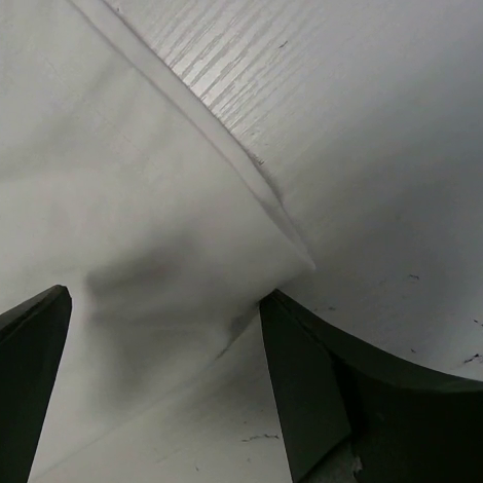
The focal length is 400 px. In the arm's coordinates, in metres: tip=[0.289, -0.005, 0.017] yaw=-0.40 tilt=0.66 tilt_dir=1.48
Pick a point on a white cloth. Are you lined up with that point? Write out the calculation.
White cloth: pixel (34, 156)
Going straight down, the gripper lands at: (171, 289)
Offset right in the picture: about -0.055 m
Offset up in the picture: about 0.050 m
Picture right, in the arm's axes = (cos(yaw), sin(yaw)) = (cos(-0.40), sin(-0.40)) = (0.921, -0.389)
Picture up, in the arm's axes = (-sin(yaw), cos(yaw)) = (0.389, 0.921)
Move = offset right * picture right + offset up * picture up = -0.055 * (0.921, -0.389) + 0.050 * (0.389, 0.921) = (-0.031, 0.067) m
Goal = tip + move = (0.289, -0.005) + (-0.031, 0.067) = (0.258, 0.062) m
Distance to move = sqrt((-0.031)^2 + 0.067^2) = 0.074 m
Lined up (within 0.02 m)? 0.074 >= 0.02, so no
